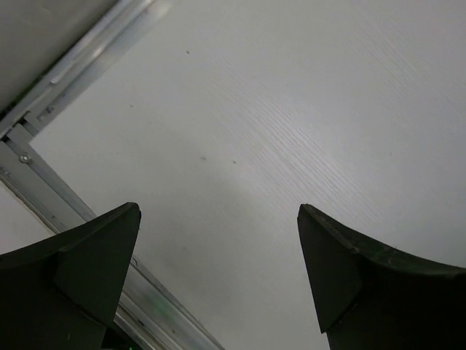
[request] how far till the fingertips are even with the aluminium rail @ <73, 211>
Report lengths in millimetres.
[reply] 97 millimetres
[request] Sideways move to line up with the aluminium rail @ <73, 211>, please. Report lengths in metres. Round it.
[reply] left by 0.18 metres
